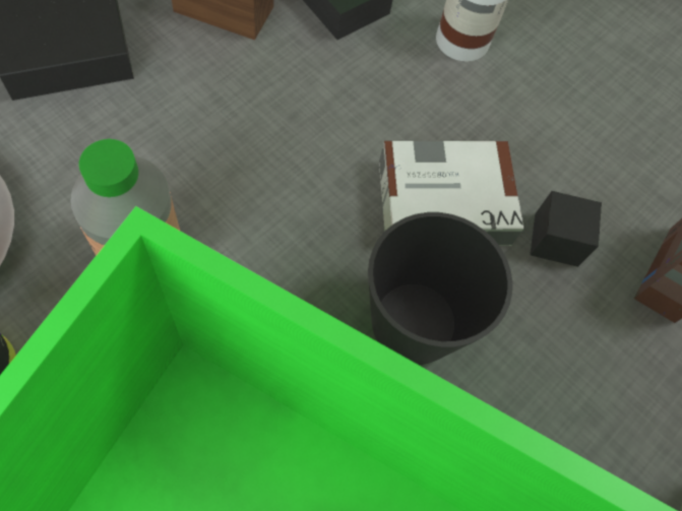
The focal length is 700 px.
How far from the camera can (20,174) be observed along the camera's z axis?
1.667 feet

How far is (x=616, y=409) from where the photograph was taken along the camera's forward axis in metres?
0.475

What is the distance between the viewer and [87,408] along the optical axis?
0.360 metres

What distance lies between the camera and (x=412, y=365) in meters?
0.299

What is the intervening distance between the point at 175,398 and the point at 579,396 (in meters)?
0.267

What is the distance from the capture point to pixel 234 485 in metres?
0.431

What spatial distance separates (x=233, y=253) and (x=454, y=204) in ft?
0.524

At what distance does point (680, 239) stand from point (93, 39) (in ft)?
1.472

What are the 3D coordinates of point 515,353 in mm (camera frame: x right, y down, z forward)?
(119, 67, 486)

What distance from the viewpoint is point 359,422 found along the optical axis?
0.387 metres

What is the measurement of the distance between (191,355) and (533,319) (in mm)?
236

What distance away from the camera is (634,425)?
1.550 ft

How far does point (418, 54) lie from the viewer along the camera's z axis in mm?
587

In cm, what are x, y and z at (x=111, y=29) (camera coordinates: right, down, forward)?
(-17.6, -17.3, 53.1)

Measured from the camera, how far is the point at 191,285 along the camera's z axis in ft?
1.108

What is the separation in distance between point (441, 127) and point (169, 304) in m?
0.274

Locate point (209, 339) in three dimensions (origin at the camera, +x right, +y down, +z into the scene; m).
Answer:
(-0.077, 0.049, 0.411)
